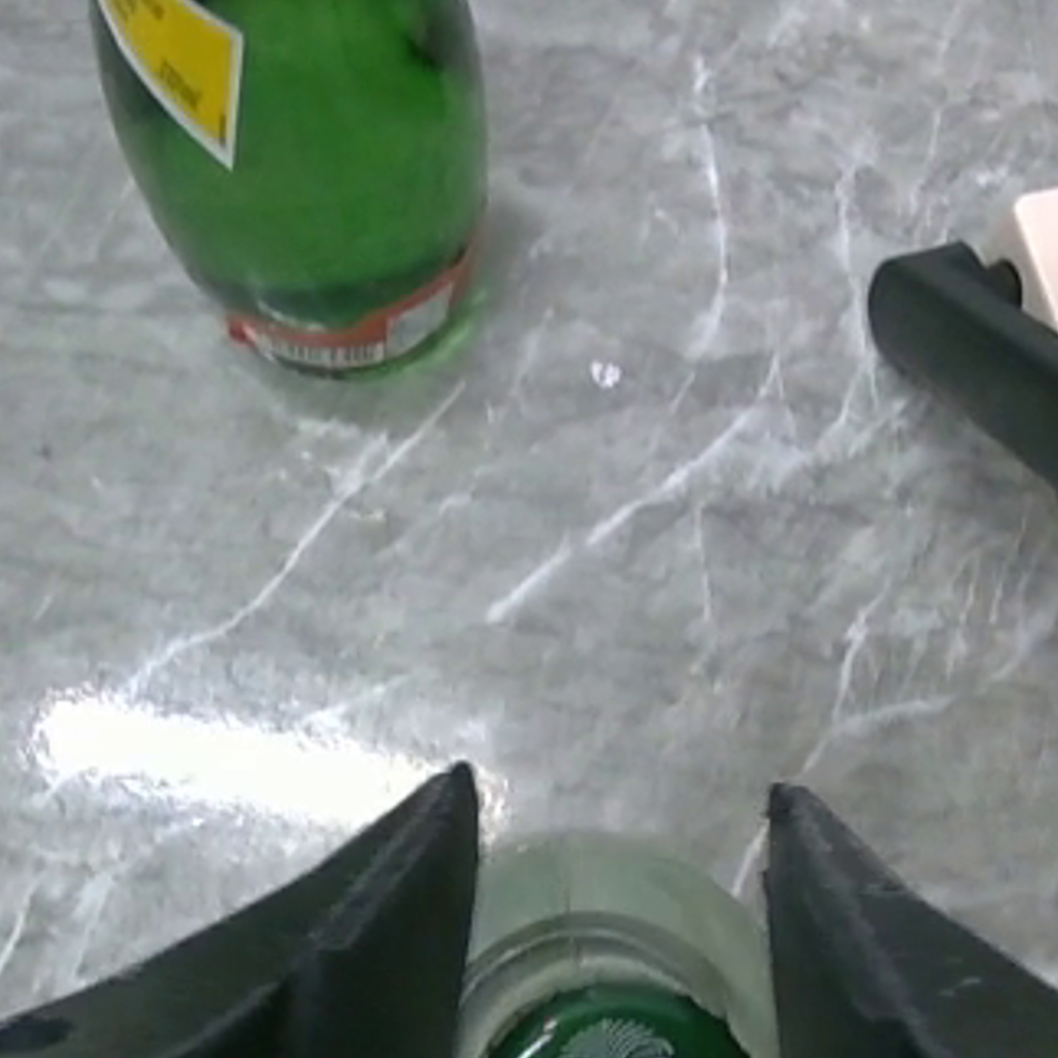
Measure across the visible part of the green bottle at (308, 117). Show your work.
Actual span ≈ 6.5 cm
Endpoints: (113, 117), (483, 117)
Apparent span = 483 - 113 = 370 px
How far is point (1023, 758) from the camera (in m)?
0.304
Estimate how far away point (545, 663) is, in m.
0.293
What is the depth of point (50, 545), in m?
0.282
